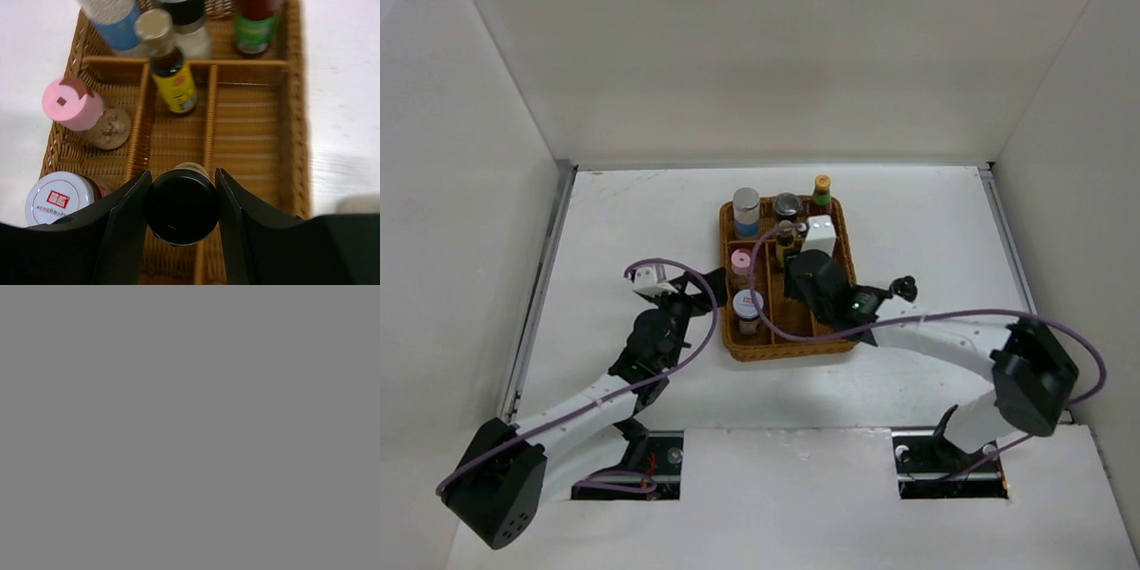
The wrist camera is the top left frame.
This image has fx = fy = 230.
Operator: How wide must the gripper open to fit around the black-capped bottle at 181,206? Report lengths in cm.
Robot: 3.7
Operator: Judging from the image, how far is the black-capped bottle at 181,206 from the yellow-label bottle at 173,83? Report lengths in cm.
Robot: 15.9
